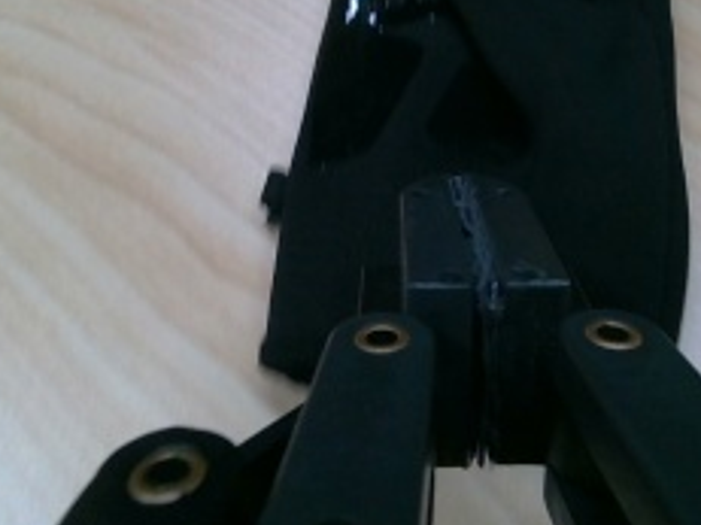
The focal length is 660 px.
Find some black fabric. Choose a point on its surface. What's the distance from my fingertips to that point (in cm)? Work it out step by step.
Where the fingertips would meet: at (451, 220), depth ≈ 11.2 cm
Black fabric: at (496, 59), depth ≈ 16.3 cm
Forward = object depth − fingertip depth = 16.3 − 11.2 = 5.1 cm
Right of the fingertips ≈ 1.5 cm
Down from the fingertips ≈ -3.7 cm
Straight-line distance = √(forward² + right² + down²) = √(5.1² + 1.5² + (-3.7)²) = 6.5 cm
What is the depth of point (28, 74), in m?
0.191
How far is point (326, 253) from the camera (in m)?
0.133
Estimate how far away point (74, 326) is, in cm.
15.2
